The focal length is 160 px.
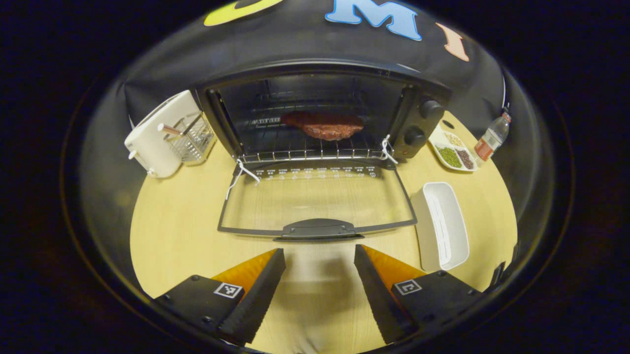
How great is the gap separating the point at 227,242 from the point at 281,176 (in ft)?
0.497

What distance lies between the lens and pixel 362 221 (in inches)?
8.13

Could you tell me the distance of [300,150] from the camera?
0.232 metres

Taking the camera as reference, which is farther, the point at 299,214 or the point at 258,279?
the point at 299,214

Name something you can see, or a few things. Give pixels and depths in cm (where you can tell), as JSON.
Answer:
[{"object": "white tray", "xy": [443, 226], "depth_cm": 19.1}, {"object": "electric oven", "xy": [320, 113], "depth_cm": 22.7}, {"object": "divided dish", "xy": [453, 152]}, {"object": "wire rack", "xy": [310, 148]}, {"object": "glass door", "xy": [317, 202]}, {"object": "white string", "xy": [253, 176]}]

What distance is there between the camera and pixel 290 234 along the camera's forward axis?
0.557 ft

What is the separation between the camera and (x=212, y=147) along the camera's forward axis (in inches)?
12.78

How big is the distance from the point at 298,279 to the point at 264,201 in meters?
0.139

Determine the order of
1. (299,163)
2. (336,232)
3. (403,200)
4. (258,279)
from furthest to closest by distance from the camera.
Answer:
(299,163)
(403,200)
(336,232)
(258,279)

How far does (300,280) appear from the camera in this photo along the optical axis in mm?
166

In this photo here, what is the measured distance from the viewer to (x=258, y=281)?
8.3 centimetres

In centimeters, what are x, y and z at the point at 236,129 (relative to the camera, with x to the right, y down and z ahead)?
(-11.3, -8.5, 19.7)

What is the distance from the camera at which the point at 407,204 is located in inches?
7.86

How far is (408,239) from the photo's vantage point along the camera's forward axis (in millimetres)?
191

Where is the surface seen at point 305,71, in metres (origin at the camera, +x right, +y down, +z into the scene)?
(-0.009, -0.121, 0.118)

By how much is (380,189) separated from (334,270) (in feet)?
0.510

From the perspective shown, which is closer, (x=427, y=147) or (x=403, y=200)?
(x=403, y=200)

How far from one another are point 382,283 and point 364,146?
8.12 inches
